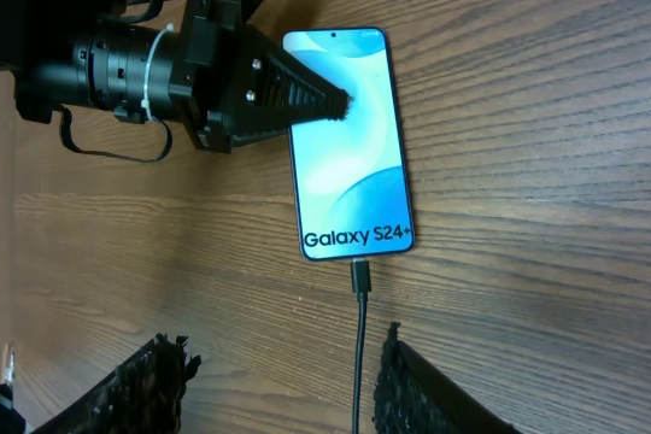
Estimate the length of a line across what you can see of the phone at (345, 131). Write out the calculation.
Actual size ≈ 15.9 cm
Opposite edges: (335, 29), (359, 255)
Size in pixels = √((359 - 335)² + (255 - 29)²) = 227 px
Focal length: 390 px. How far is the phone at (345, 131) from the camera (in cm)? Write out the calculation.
Depth = focal length × actual size / size in pixels = 390 × 15.9 / 227 = 27.3 cm
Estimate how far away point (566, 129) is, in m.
0.21
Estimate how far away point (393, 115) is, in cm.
26.6
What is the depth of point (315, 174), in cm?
26.5
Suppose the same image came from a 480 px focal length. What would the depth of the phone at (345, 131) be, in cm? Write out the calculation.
Depth = focal length × actual size / size in pixels = 480 × 15.9 / 227 = 33.6 cm
